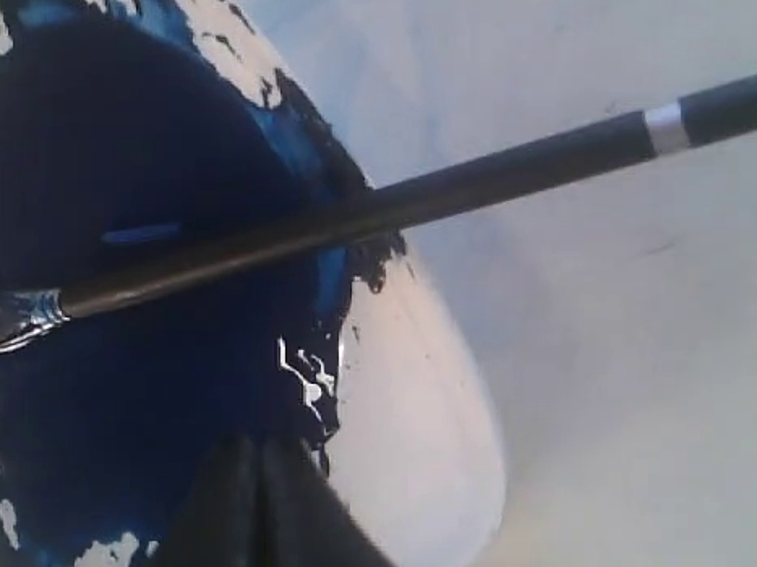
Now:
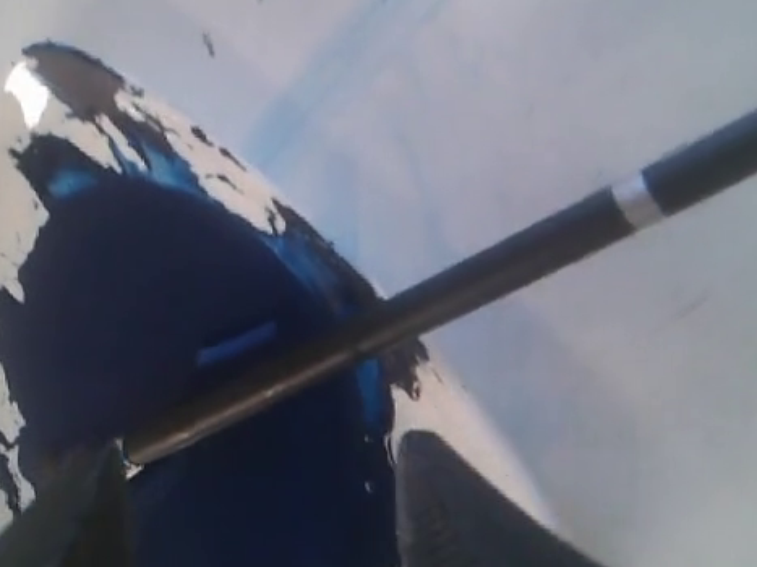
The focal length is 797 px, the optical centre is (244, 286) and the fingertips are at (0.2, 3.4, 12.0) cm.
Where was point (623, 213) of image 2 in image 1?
[650, 137]
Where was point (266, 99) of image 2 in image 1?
out of view
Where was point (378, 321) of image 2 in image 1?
[363, 210]
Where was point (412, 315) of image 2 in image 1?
[401, 209]
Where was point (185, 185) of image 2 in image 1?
[176, 39]
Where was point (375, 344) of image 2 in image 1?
[360, 230]
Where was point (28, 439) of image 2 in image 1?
out of view
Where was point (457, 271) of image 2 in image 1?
[456, 172]
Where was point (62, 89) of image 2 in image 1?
out of view
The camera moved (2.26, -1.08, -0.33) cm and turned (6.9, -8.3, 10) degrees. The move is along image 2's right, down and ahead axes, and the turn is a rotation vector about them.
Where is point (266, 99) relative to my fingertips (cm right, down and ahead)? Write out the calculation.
Match in image 1: out of view, so can't triangulate
Depth ≈ 22.6 cm
Right of the camera = (x - centre x) × depth / focal length = (266 - 244) × 22.6 / 797 = 0.6 cm
Down from the camera = (y - centre y) × depth / focal length = (99 - 286) × 22.6 / 797 = -5.3 cm
From the fingertips = (right, down, depth) - fingertips = (0.6, -5.3, 22.6) - (0.2, 3.4, 12.0) = (0.4, -8.7, 10.6) cm
Would closing now pinch that exact spot? no
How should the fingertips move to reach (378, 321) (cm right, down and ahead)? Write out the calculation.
Match in image 1: (363, 210)
Lens distortion: small
Without the rotation = (363, 210) rotated by (-6.9, 8.3, -10) degrees = (476, 275)
Shift in x = 476 - 378 = 98 px
Pixels from centre = 476 - 244 = 232 px
Depth = (focal length × move right - pixels from centre × move ahead) / shift = (797 × 2.26 - 232 × (-0.33)) / 98 = (1801.22 - (-76.56)) / 98 = 1877.78 / 98 = 19.2 cm
Right of the camera = (x - centre x) × depth / focal length = (378 - 244) × 19.2 / 797 = 3.2 cm
Down from the camera = (y - centre y) × depth / focal length = (321 - 286) × 19.2 / 797 = 0.8 cm
From the fingertips = (right, down, depth) - fingertips = (3.2, 0.8, 19.2) - (0.2, 3.4, 12.0) = (3.0, -2.6, 7.2) cm
Would closing now pinch that exact spot? no
